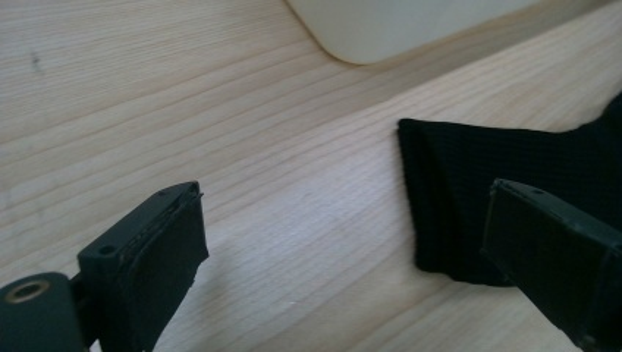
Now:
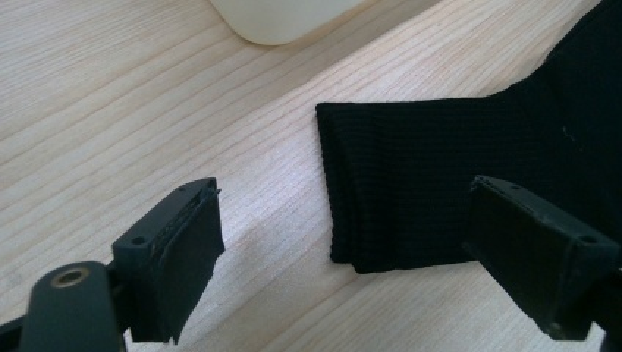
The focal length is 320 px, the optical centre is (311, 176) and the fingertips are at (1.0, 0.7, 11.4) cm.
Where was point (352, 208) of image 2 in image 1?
[446, 215]
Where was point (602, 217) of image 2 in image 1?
out of view
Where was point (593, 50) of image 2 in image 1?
out of view
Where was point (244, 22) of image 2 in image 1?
[333, 40]
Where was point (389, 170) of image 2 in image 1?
[474, 186]
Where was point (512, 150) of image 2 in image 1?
[588, 183]
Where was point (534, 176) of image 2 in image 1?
[612, 211]
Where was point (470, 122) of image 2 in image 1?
[545, 153]
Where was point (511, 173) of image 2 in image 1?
[588, 205]
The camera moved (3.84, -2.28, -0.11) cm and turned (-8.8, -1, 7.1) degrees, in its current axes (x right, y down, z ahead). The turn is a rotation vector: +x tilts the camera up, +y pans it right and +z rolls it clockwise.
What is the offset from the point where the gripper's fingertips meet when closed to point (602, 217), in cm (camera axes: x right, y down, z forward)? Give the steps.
In image 1: out of view, so can't triangulate
Estimated depth ≈ 14.0 cm
Right of the camera ≈ 12.9 cm
Down from the camera ≈ 1.8 cm
From the fingertips = (right, down, depth) − fingertips = (12.9, 1.8, 14.0) − (1.0, 0.7, 11.4) = (11.9, 1.1, 2.6) cm
Between the fingers? no
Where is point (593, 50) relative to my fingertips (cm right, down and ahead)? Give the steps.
In image 1: out of view, so can't triangulate
Estimated depth ≈ 17.1 cm
Right of the camera = (x − centre x) × depth ÷ focal length = (593 − 311) × 17.1 ÷ 320 = 15.1 cm
Down from the camera = (y − centre y) × depth ÷ focal length = (50 − 176) × 17.1 ÷ 320 = -6.7 cm
From the fingertips = (right, down, depth) − fingertips = (15.1, -6.7, 17.1) − (1.0, 0.7, 11.4) = (14.1, -7.4, 5.7) cm
Between the fingers? no
